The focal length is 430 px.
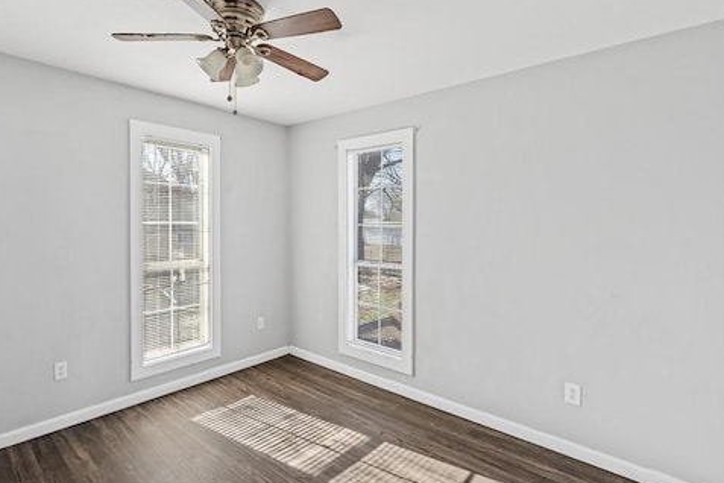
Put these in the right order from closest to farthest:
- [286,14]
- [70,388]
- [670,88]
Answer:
[286,14] → [670,88] → [70,388]

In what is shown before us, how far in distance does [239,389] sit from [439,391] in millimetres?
1659

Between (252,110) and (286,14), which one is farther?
(252,110)

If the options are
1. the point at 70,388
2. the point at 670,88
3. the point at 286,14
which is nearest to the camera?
the point at 286,14

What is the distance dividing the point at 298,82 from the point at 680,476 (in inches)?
130

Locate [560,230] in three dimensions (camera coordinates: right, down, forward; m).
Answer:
(1.24, -0.08, 2.86)

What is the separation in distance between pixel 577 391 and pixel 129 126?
3580 millimetres

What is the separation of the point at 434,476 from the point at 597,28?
2624mm

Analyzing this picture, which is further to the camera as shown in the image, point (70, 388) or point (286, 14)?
point (70, 388)

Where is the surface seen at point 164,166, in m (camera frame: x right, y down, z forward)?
(-1.66, -0.63, 3.45)

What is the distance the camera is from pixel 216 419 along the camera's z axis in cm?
311

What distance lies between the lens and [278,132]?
4.40 metres

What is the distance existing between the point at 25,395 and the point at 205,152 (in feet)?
7.38

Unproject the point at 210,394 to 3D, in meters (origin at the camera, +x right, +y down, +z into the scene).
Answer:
(-1.28, 1.27, 3.55)

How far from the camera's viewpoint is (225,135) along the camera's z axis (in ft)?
12.7

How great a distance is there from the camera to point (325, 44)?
2.49 metres

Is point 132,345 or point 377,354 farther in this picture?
point 377,354

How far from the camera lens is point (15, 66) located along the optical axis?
2513 millimetres

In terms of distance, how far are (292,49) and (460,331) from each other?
231 centimetres

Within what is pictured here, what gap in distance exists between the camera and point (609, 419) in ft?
8.94

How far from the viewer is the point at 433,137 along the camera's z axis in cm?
342

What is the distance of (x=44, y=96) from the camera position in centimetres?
266

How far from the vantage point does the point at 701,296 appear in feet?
7.97
